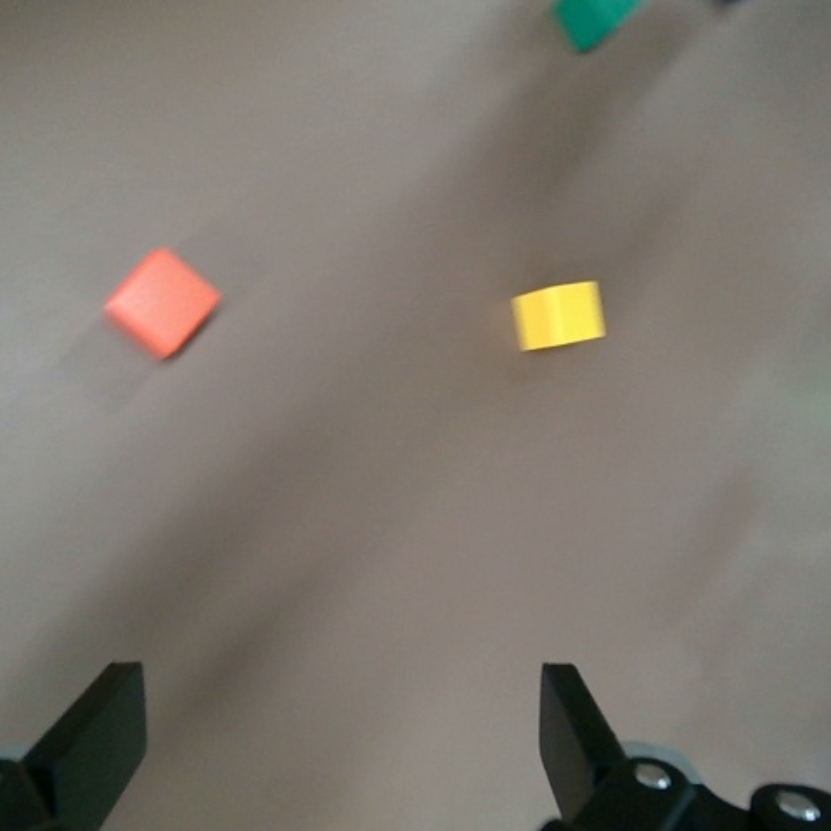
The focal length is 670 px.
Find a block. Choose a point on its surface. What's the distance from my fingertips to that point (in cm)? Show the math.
Where the fingertips would meet: pixel (346, 676), depth ≈ 16.4 cm
Block: pixel (161, 303), depth ≈ 43.0 cm
Ahead = object depth - fingertip depth = 43.0 - 16.4 = 26.6 cm
Right of the fingertips ≈ -13.5 cm
Down from the fingertips ≈ -13.9 cm
Distance = √(ahead² + right² + down²) = √(26.6² + (-13.5)² + (-13.9)²) = 32.9 cm
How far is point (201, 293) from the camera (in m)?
0.441
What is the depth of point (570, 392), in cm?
62.8
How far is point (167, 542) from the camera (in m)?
0.472
